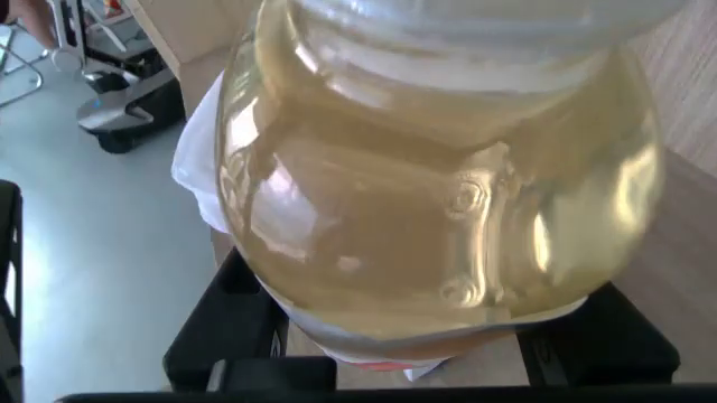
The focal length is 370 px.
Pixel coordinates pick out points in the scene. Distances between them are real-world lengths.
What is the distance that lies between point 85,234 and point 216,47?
1.228 m

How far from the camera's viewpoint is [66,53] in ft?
4.822

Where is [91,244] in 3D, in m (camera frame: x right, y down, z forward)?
(-1.068, 0.178, 1.447)

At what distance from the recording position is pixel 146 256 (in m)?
1.383

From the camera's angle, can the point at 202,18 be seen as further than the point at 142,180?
No

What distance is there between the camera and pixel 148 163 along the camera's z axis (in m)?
1.690

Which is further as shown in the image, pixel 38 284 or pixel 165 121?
pixel 165 121

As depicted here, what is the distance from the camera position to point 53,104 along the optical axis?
2144mm

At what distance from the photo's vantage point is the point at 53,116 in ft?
6.777

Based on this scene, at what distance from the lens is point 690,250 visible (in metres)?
0.325

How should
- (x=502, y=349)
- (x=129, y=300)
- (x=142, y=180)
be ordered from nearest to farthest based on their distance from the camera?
(x=502, y=349) < (x=129, y=300) < (x=142, y=180)

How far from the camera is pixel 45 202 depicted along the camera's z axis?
1.626 metres

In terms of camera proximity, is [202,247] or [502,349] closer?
[502,349]

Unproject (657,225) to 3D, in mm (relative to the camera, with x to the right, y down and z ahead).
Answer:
(279, 24, 340)

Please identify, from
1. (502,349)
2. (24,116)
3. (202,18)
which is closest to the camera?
(502,349)

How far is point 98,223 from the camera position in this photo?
4.943ft

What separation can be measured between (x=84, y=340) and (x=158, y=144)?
92.5cm

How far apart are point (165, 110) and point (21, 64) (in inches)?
62.38

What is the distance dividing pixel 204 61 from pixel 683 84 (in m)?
0.714

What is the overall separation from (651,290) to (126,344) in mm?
1396

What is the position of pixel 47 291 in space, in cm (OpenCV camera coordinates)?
(-114.9, 33.9, 133.6)

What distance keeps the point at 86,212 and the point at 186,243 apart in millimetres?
541

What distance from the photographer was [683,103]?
33.6 cm
